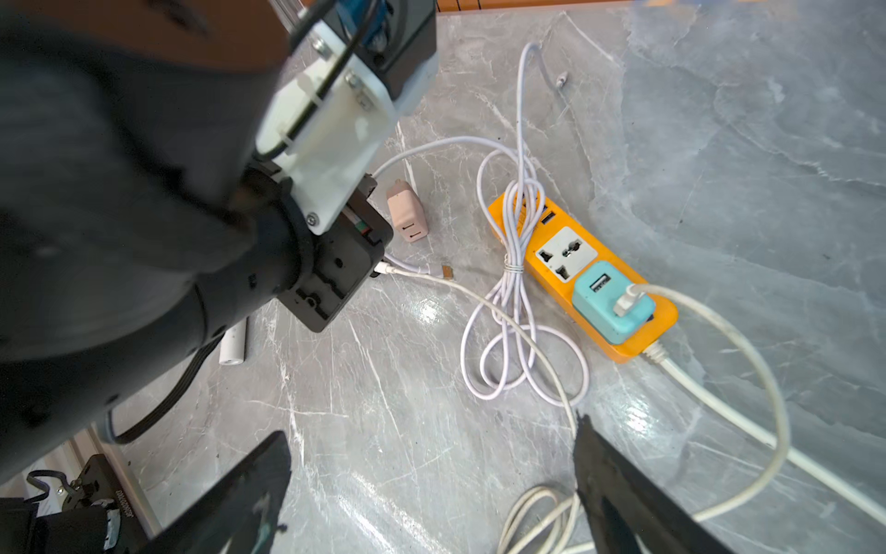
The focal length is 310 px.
Question: How far ahead of your fingertips is the pink adapter at (406,218), counting only the way the gripper faces in m? Digits only.
Answer: 0.233

Question: Which is closer to the manipulator's fingertips, the teal adapter at (612,303) or the orange power strip?
Answer: teal adapter

Question: Right or left: which way to slide the gripper toward the pink adapter at (406,218)?
Answer: left

